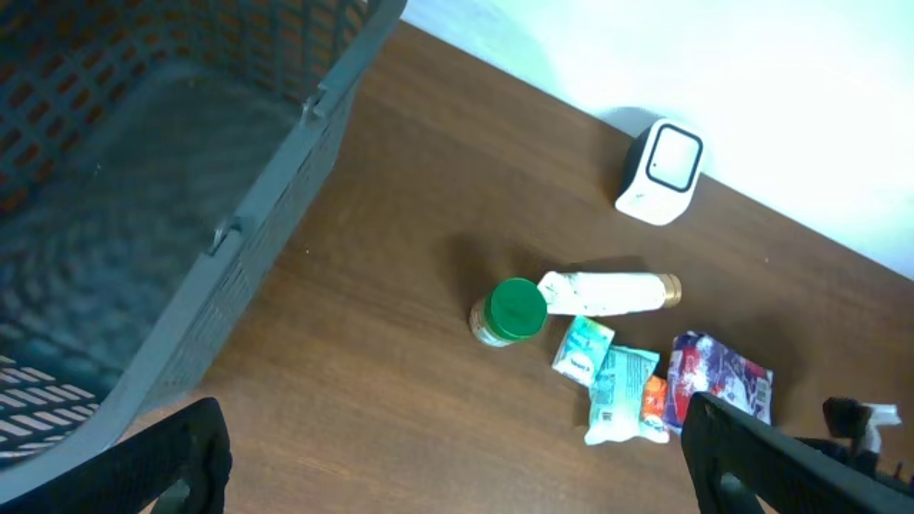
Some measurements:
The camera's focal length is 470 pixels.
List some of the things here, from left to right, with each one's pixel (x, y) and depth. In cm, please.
- gray plastic basket: [157, 159], 50.1 cm
- jar with green lid: [514, 311], 50.1 cm
- teal snack packet: [586, 343], 57.3 cm
- white bottle: [590, 294], 59.2 cm
- teal snack packet: [617, 389], 56.6 cm
- orange snack packet: [654, 396], 57.6 cm
- white plastic device: [663, 167], 64.3 cm
- purple snack packet: [699, 361], 59.0 cm

